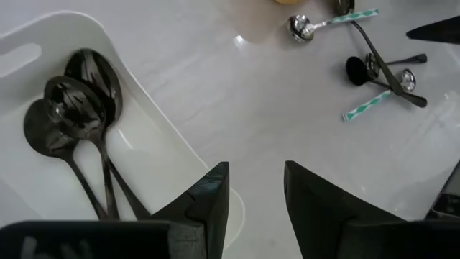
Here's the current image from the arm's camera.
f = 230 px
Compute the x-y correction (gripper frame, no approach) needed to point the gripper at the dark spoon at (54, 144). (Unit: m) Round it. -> left: 0.16 metres, then down: 0.02 metres
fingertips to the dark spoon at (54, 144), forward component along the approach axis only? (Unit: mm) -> 84 millimetres
